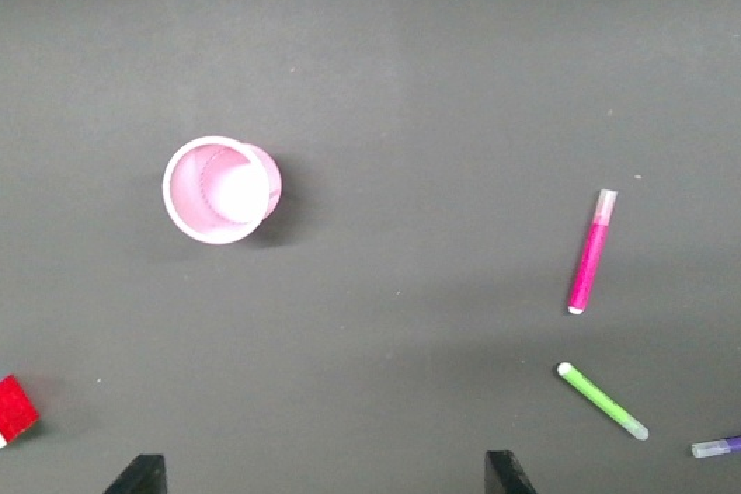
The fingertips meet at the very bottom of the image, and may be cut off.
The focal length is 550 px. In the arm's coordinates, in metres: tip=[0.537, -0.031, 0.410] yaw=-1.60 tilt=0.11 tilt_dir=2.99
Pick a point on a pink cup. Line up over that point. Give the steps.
Pink cup: pixel (223, 188)
Where the gripper would land: (357, 264)
Gap right in the image ≈ -0.133 m
Gap up in the image ≈ 0.082 m
Image right, in the arm's axes = (cos(yaw), sin(yaw)) = (cos(-1.60), sin(-1.60)) = (-0.029, -1.000)
Image up, in the arm's axes = (-sin(yaw), cos(yaw)) = (1.000, -0.029)
Move = gap right × image right + gap up × image up = -0.133 × (-0.029, -1.000) + 0.082 × (1.000, -0.029) = (0.086, 0.131) m
Goal = tip + move = (0.537, -0.031) + (0.086, 0.131) = (0.623, 0.100) m
Distance to move = √(0.086² + 0.131²) = 0.157 m
Lined up already (within 0.02 m)? 0.157 ≥ 0.02, so no
